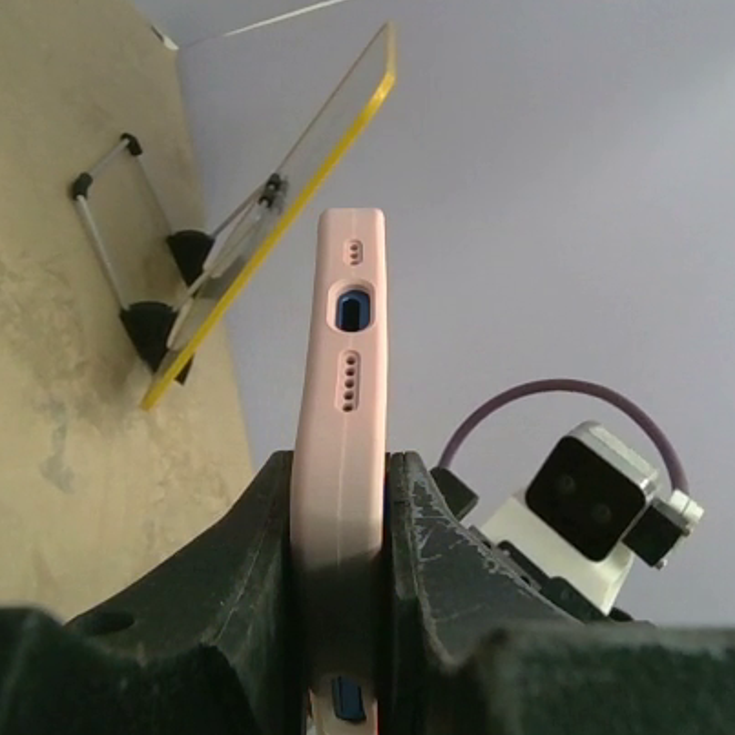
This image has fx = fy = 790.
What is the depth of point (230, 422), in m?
0.77
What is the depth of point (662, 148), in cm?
81.6
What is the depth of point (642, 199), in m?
0.81
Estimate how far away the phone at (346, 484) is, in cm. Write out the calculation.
Real size: about 1.2 cm
Edges: (292, 484), (384, 485)
Size in the image = sqrt((384 - 292)^2 + (485 - 484)^2) = 92 px
Distance from the camera = focal length * real size / size in the image = 790 * 1.2 / 92 = 10.3 cm
